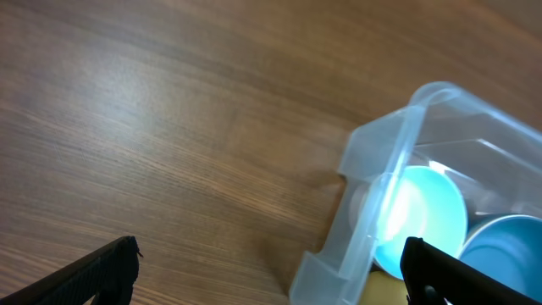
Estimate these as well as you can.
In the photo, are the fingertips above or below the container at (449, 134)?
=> below
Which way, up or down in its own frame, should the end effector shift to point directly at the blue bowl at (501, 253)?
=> down
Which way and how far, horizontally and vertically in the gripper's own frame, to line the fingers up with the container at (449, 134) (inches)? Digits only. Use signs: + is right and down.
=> 7.3, 1.4
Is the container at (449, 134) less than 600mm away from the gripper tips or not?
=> yes
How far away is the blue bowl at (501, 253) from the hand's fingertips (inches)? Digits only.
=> 15.9
